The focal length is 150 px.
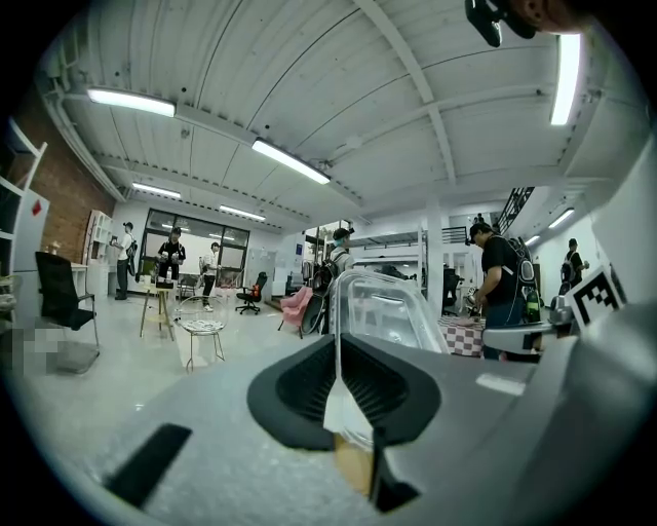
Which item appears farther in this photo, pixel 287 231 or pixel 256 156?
pixel 287 231

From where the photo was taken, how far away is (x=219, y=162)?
209.3cm

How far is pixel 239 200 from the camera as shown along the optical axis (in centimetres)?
317.8

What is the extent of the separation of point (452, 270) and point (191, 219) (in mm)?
7038

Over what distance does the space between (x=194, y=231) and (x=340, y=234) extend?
14.361 ft

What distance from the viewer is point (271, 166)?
2.358 metres

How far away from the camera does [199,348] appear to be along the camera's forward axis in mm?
1471

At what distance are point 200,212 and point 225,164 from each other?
8.102ft

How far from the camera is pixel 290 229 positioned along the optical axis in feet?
17.220

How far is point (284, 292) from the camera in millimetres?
5200

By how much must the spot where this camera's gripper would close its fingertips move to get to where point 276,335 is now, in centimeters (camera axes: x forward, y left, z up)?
(231.3, 97.4, -125.5)

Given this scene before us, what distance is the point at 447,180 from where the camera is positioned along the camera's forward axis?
2231mm

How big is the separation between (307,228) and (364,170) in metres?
2.982

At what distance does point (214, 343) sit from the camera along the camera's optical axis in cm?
170.2

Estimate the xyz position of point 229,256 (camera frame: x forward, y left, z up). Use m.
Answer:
(4.283, 3.199, 0.092)

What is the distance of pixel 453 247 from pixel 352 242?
20.817 ft

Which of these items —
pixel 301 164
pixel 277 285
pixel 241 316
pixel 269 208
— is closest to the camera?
pixel 301 164

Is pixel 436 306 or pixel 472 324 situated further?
pixel 436 306

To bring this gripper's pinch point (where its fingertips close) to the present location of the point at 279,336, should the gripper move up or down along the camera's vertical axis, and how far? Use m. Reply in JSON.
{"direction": "down", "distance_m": 1.252}

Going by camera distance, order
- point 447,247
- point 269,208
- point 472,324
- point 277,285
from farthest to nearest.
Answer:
point 447,247 > point 277,285 > point 269,208 > point 472,324

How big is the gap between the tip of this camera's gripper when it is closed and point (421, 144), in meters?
2.548

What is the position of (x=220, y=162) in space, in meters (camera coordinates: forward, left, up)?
(2.102, 1.971, 1.690)

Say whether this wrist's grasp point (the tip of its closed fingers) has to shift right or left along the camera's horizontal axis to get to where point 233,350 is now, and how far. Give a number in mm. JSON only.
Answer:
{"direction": "left", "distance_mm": 1316}

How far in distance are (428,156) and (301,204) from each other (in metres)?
2.964

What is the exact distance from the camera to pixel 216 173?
235.1 cm

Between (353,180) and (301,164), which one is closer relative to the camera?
(301,164)

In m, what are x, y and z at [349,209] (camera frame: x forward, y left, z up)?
(3.700, -0.407, 1.237)
